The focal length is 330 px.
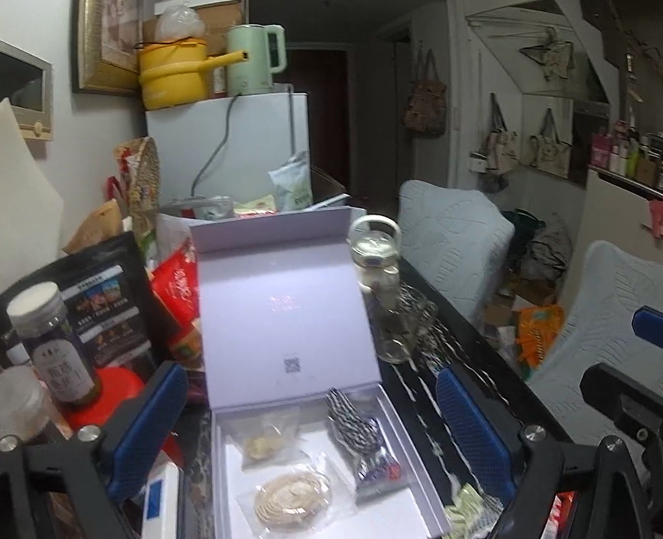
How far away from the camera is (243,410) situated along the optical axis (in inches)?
14.46

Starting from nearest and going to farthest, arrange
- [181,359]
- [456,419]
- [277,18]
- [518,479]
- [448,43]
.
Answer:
[518,479] < [456,419] < [181,359] < [448,43] < [277,18]

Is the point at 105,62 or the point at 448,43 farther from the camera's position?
the point at 448,43

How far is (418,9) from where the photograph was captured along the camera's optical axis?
5.887 feet

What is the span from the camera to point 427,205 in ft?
2.863

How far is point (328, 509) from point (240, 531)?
0.338 ft

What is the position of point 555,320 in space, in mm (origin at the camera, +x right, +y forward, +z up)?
(1105, 1311, -243)

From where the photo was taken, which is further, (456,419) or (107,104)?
(107,104)

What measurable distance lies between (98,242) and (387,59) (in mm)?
3351

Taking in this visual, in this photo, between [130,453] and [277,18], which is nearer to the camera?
[130,453]

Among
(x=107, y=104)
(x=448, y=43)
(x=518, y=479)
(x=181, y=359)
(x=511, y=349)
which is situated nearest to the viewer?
(x=518, y=479)

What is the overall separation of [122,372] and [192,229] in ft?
0.691

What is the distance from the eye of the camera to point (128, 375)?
0.935 ft

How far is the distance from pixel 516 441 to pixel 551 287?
2126mm

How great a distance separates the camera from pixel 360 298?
0.452 m

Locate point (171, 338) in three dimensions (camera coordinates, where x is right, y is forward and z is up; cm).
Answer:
(-21.0, 38.6, -9.1)

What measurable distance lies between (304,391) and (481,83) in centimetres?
212.0

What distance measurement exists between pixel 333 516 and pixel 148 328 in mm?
318

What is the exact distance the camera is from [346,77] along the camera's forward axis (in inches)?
135.90

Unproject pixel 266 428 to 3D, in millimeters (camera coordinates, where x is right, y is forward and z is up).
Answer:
(-81, 378, -206)

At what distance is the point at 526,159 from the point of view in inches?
78.64

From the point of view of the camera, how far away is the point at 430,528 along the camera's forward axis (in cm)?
25.7

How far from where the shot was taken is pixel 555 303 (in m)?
1.659
